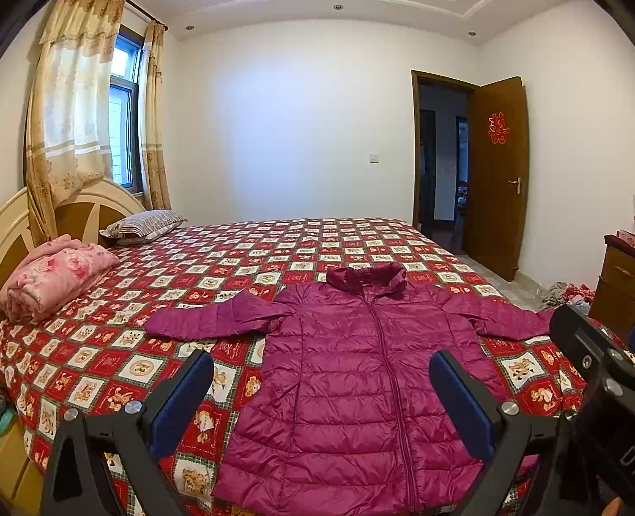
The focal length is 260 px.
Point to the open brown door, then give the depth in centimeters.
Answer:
(496, 222), 221.0 centimeters

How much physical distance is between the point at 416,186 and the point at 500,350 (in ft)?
7.819

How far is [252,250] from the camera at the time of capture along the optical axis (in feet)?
3.561

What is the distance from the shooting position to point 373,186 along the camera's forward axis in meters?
2.492

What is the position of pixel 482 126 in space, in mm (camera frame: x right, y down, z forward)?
(1766, -1466, 2149)

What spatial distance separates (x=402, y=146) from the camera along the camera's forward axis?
2.369 metres

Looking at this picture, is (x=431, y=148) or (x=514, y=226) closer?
(x=514, y=226)

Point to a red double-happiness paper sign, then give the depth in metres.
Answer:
[499, 128], 1.877 metres

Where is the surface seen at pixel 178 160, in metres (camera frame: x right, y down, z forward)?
(-1.390, -1.004, 2.227)

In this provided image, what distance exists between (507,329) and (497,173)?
2378 mm

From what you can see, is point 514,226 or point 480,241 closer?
point 514,226

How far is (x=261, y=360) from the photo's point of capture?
0.442 m

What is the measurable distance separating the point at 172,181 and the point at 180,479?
2.656 metres

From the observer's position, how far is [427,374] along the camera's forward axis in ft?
1.222

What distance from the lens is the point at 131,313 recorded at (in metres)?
0.577

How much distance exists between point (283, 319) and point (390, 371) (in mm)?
247

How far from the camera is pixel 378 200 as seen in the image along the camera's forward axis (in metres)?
2.536

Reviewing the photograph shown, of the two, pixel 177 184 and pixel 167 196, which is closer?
pixel 167 196

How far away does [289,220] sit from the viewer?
169.1 centimetres
